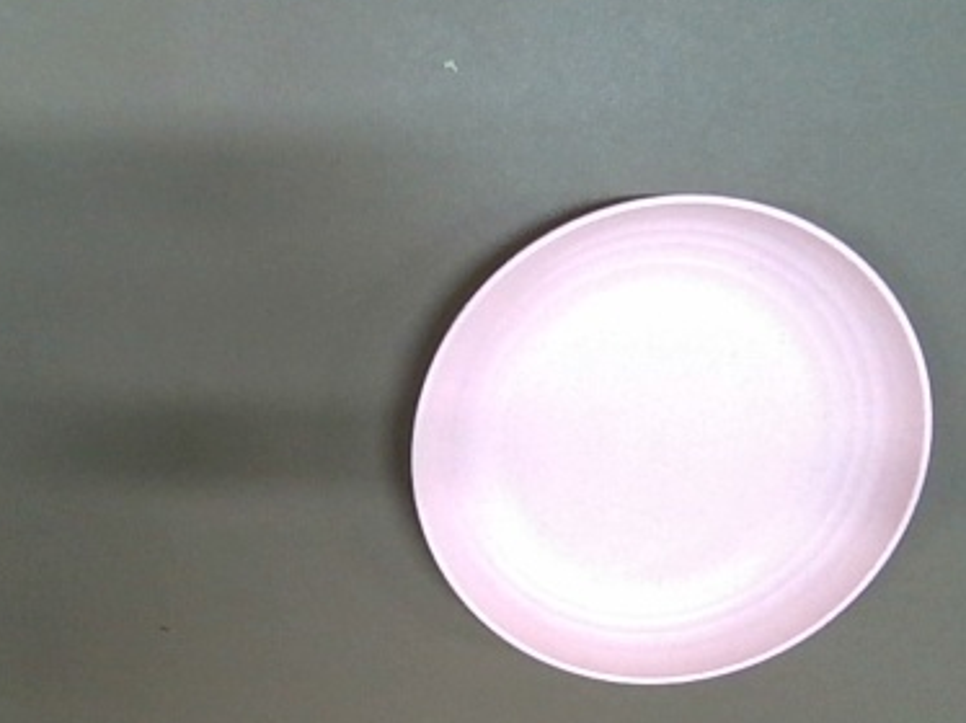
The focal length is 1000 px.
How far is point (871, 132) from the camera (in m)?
0.363
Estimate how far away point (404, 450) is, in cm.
41.0
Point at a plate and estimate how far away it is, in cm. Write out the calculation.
Location: (672, 424)
Edges: (414, 440), (928, 440)
Span in pixels = 928 - 414 = 514 px
Actual span ≈ 19.6 cm
Distance = focal length × actual span / span in pixels = 1000 × 19.6 / 514 = 38.1 cm
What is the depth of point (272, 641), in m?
0.442
